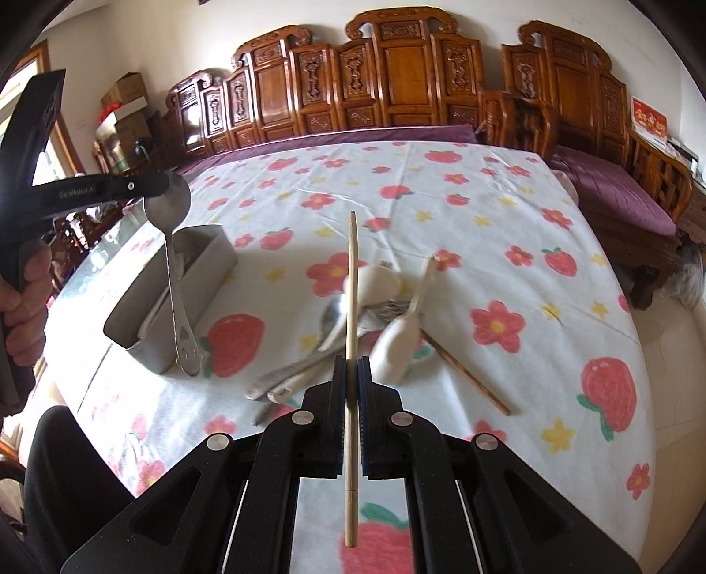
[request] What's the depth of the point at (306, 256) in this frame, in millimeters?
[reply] About 335 millimeters.
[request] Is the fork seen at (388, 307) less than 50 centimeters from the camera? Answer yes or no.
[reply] yes
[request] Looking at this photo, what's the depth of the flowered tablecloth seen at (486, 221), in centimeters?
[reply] About 32.6 centimeters.
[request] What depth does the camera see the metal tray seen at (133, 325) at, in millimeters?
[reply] The depth is 293 millimeters.
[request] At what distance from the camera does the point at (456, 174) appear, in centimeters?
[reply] Roughly 43.0 centimeters from the viewpoint.
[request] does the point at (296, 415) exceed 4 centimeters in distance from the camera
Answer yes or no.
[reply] yes
